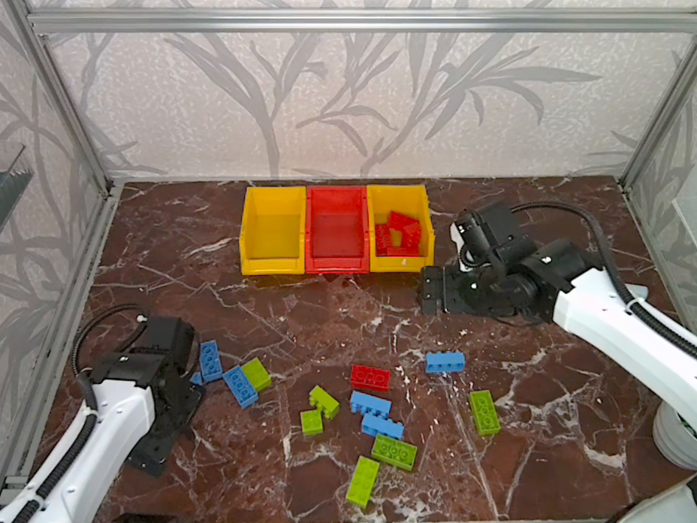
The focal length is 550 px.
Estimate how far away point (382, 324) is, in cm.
100.5
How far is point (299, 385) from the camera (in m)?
0.936
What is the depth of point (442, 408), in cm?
90.5
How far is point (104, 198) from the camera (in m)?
1.256
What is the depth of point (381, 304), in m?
1.031
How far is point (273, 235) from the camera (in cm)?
112.2
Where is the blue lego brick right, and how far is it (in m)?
(438, 362), 0.932 m
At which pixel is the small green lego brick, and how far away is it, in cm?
(311, 423), 87.4 cm
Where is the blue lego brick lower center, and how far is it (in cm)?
(372, 424), 85.7 cm
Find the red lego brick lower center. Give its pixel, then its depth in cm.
(378, 380), 92.2 cm
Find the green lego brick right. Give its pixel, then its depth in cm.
(487, 419), 87.3 cm
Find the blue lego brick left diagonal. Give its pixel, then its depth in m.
(243, 390), 0.903 m
